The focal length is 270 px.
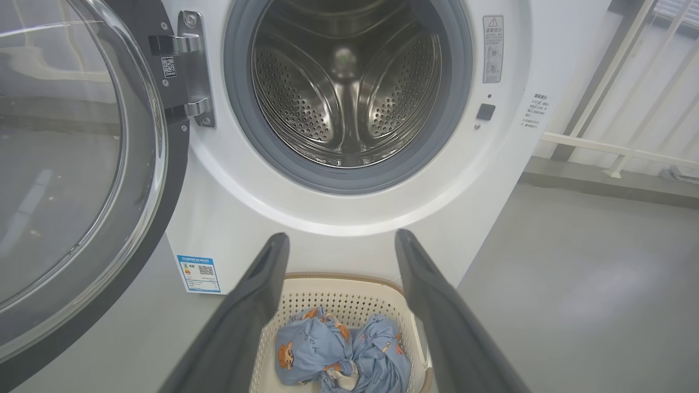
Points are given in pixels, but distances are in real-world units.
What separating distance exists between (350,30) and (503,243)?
779 millimetres

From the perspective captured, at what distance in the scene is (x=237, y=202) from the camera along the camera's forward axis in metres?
0.43

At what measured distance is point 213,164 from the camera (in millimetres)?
406

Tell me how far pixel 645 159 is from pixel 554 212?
630mm

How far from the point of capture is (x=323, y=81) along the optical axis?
600 mm

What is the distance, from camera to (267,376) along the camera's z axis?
1.464 feet

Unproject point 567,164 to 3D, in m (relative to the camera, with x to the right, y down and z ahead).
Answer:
(1.172, -0.140, 1.422)

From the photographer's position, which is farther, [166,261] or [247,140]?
[166,261]

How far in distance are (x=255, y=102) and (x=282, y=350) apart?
0.40m

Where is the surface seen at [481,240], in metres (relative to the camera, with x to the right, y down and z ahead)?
(0.248, 0.094, 0.504)

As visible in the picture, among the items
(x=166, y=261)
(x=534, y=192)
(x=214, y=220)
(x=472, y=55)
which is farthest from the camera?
(x=534, y=192)

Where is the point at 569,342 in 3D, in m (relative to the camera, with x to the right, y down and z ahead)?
(0.503, 0.348, 0.595)

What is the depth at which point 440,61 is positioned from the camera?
1.199 ft

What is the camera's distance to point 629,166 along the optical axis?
1.27 meters

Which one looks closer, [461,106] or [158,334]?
[461,106]

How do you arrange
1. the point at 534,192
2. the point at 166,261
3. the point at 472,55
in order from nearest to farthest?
1. the point at 472,55
2. the point at 166,261
3. the point at 534,192

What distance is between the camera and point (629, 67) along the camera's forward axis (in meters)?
1.04

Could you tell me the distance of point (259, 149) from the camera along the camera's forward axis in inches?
15.82

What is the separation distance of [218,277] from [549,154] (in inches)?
65.56

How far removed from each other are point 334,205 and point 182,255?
29.6 centimetres

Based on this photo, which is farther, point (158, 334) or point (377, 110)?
point (377, 110)

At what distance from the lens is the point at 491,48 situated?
34.4 cm

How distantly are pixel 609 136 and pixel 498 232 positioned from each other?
2.885ft
